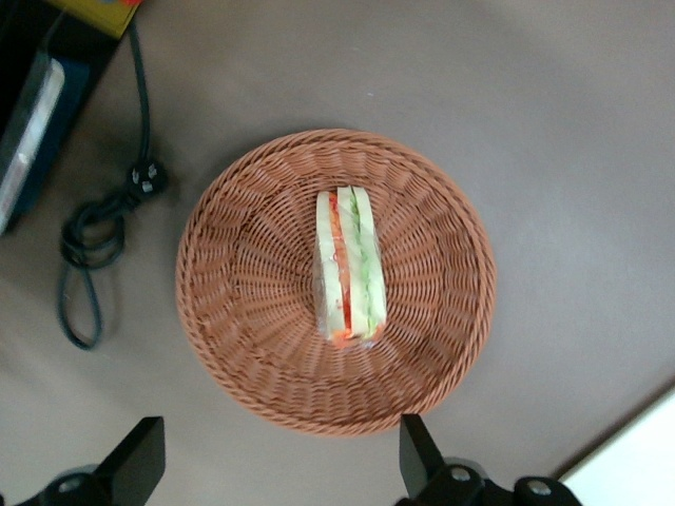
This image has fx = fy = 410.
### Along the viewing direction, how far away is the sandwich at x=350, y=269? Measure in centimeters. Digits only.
33

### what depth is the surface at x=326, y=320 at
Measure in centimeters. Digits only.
31

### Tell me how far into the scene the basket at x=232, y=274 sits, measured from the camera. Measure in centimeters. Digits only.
42

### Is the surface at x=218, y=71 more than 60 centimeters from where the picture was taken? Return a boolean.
false

